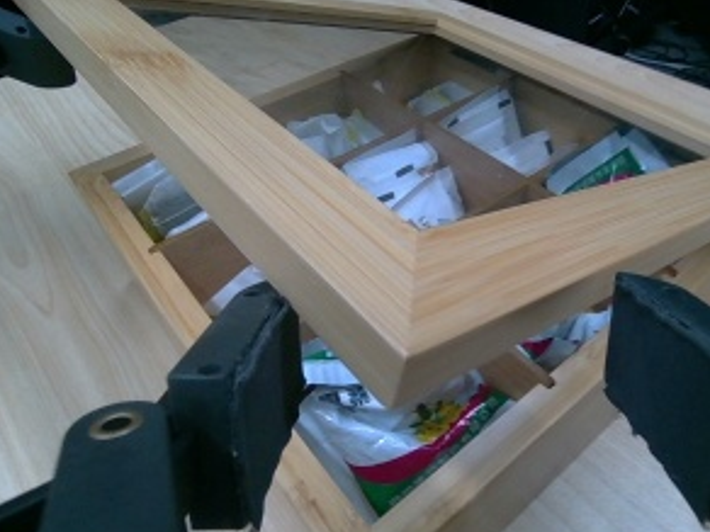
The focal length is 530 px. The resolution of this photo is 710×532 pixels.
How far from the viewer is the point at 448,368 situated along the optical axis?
80mm

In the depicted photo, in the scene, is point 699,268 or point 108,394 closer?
point 699,268

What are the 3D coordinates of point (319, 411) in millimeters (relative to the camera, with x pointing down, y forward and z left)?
(47, 172, 11)

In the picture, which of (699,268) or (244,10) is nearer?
(699,268)

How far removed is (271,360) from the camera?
78 millimetres

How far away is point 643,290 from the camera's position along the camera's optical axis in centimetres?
8.1

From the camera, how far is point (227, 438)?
0.066 meters

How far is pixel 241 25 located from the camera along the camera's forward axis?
0.263m

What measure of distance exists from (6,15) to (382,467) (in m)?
0.192

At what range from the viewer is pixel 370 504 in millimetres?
165

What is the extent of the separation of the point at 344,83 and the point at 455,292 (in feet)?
0.727

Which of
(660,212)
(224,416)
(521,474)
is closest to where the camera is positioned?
(224,416)

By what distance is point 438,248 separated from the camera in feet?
0.306

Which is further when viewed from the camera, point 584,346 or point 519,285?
point 584,346

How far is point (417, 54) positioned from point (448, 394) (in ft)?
0.770

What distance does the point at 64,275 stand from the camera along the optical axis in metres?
0.320

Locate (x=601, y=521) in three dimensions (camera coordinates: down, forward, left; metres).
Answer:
(0.099, 0.194, -0.095)

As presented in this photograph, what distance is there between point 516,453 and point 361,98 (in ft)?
0.674

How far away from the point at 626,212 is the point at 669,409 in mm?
75

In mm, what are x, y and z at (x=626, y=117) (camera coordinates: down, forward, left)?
(-73, 248, -134)

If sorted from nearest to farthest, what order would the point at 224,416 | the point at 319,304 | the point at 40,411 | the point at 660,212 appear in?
the point at 224,416 → the point at 319,304 → the point at 660,212 → the point at 40,411

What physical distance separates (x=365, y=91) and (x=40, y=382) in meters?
0.219

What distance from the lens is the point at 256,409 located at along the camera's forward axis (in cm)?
7.2
